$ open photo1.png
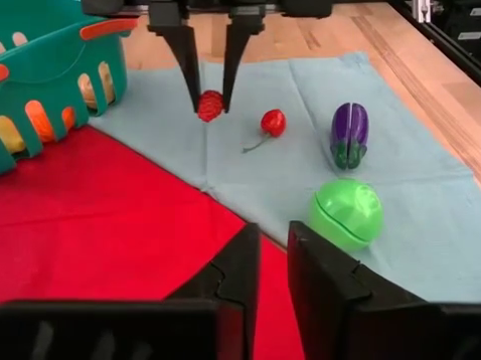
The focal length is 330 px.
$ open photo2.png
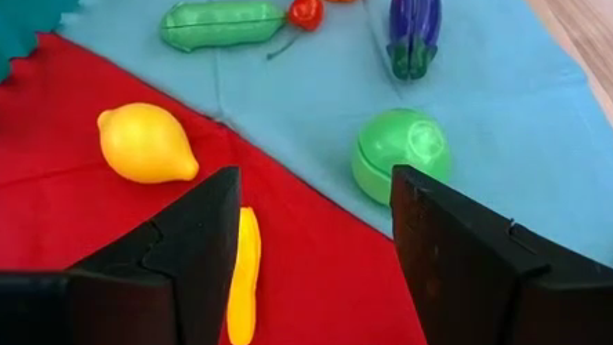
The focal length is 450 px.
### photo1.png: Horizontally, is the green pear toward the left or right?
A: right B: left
A

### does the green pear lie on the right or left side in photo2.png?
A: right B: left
A

